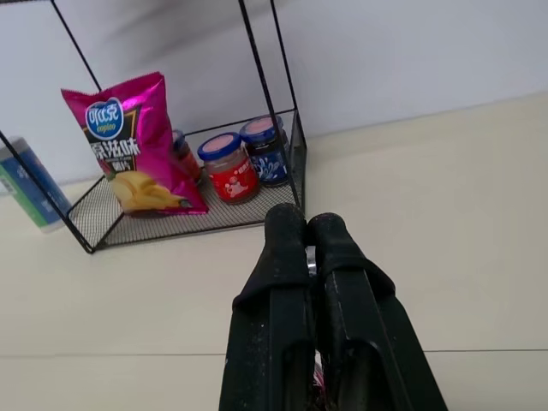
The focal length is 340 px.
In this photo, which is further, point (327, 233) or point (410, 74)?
point (410, 74)

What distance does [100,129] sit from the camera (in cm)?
40.5

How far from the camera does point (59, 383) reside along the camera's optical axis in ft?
0.981

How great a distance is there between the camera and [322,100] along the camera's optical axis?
0.540 m

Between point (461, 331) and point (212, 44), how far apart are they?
1.607 ft

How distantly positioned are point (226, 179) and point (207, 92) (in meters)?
0.204

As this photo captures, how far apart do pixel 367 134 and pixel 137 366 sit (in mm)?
434

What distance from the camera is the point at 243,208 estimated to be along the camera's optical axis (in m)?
0.446

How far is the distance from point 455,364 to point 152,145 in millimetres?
370

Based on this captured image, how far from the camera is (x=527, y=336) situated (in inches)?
8.85

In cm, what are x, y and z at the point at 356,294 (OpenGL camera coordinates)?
(1.6, -1.6, -6.4)

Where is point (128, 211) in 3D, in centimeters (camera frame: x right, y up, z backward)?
(-20.0, -0.7, -47.9)

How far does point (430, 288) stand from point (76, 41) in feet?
2.010

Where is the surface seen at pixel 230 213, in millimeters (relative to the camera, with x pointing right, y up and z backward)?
(-50, -8, -444)

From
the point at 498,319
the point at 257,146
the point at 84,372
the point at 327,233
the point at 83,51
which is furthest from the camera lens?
the point at 83,51

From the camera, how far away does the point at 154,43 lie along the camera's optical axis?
1.733ft

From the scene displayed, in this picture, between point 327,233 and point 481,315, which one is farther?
point 481,315

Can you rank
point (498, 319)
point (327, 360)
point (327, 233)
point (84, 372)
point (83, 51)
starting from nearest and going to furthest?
point (327, 360) < point (327, 233) < point (498, 319) < point (84, 372) < point (83, 51)

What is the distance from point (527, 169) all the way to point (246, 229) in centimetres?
31.7

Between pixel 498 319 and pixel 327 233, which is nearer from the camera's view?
pixel 327 233

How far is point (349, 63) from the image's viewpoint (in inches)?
19.80

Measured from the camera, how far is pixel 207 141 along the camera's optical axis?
0.451 m

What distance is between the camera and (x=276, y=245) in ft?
0.266
